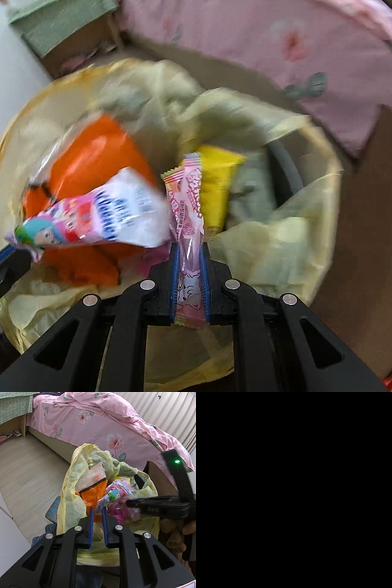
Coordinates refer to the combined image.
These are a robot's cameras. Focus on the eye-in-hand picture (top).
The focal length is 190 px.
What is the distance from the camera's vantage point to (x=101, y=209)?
88mm

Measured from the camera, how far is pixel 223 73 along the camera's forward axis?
53.3cm

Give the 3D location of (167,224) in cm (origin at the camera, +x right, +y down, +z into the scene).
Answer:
(-1.6, 1.7, 10.7)

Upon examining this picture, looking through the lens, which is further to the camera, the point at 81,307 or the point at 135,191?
the point at 135,191

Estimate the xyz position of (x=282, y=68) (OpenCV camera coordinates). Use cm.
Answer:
(20.3, -29.4, 32.4)

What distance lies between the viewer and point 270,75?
1.226 ft

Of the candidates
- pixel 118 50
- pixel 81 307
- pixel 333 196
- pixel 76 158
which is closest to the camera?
pixel 81 307

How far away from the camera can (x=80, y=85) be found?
111mm

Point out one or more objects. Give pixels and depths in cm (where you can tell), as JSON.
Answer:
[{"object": "yellow packet", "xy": [215, 184]}, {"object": "thin pink candy wrapper", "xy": [188, 208], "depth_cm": 11.1}, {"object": "open bag", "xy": [272, 250]}, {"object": "orange wrapper", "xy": [97, 160], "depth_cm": 10.9}]

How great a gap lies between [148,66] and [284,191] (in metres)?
0.147

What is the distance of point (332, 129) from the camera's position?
0.306 m

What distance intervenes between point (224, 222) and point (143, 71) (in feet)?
0.465

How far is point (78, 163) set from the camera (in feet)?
0.339

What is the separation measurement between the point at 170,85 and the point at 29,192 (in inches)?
5.11

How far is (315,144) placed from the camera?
4.08 inches

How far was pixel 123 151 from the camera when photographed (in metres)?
0.120

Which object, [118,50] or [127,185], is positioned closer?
[127,185]

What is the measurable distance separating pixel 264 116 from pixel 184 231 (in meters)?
0.094
